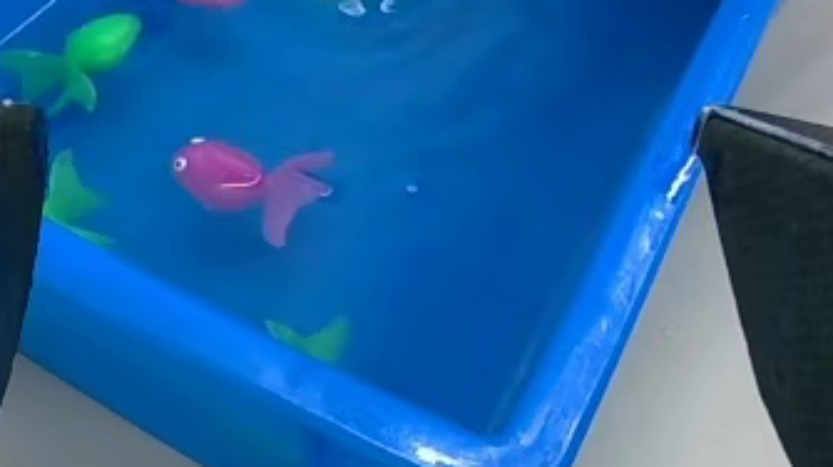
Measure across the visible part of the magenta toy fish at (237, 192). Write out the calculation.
Actual size ≈ 3.1 cm
Edge pixels: (185, 187), (313, 201)
Apparent size = √((313 - 185)² + (201 - 187)²) = 129 px
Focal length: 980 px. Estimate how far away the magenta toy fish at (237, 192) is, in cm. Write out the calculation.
Depth = focal length × actual size / apparent size = 980 × 3.1 / 129 = 23.6 cm
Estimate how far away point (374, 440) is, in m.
0.140
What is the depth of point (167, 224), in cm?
23.4
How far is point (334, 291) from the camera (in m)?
0.222
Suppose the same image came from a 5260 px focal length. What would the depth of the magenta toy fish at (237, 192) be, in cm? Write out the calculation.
Depth = focal length × actual size / apparent size = 5260 × 3.1 / 129 = 126.4 cm
